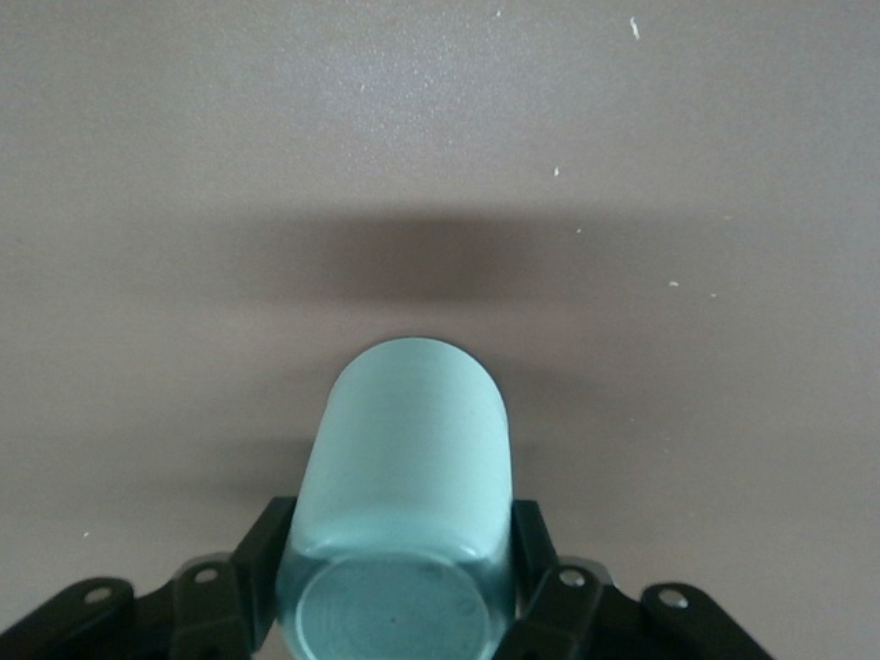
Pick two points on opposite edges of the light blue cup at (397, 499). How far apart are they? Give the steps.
True size ~ 5.5 cm
Edge pixels: (299, 499), (512, 499)
Size in the image = 512 - 299 = 213 px
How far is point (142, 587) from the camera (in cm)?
21.7
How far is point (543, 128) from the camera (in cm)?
16.3
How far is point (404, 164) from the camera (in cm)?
16.6
